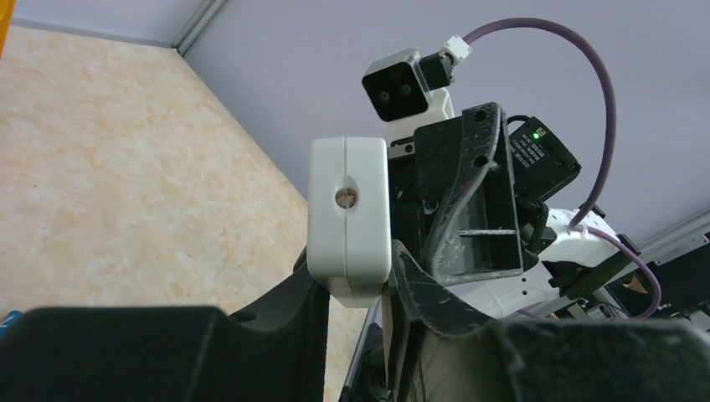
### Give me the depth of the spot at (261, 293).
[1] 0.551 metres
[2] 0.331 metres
1

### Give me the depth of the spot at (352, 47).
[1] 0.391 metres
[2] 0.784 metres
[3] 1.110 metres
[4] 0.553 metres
2

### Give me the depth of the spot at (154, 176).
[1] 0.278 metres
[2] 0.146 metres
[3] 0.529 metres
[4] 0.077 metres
3

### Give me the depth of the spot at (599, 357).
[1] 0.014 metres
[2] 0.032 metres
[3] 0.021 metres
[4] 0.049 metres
2

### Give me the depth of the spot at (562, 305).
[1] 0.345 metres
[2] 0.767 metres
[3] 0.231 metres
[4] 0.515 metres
2

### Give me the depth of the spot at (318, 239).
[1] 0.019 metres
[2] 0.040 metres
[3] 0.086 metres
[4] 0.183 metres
3

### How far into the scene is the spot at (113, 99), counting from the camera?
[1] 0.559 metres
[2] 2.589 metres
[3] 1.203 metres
1

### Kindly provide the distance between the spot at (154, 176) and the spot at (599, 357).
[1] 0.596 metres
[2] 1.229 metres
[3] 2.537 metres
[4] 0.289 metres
1

